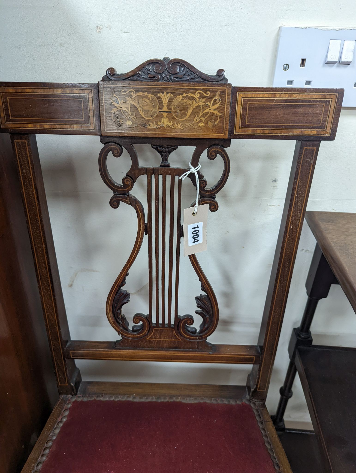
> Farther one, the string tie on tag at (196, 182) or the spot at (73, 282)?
The spot at (73, 282), it's more distant.
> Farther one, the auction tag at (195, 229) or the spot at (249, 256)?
The spot at (249, 256), it's more distant.
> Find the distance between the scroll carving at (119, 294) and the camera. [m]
About 0.65 metres.
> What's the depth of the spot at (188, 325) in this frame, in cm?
Depth: 68 centimetres.
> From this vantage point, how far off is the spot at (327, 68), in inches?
I'd say 25 inches.
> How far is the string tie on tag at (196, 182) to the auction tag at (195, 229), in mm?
I get 70 millimetres.
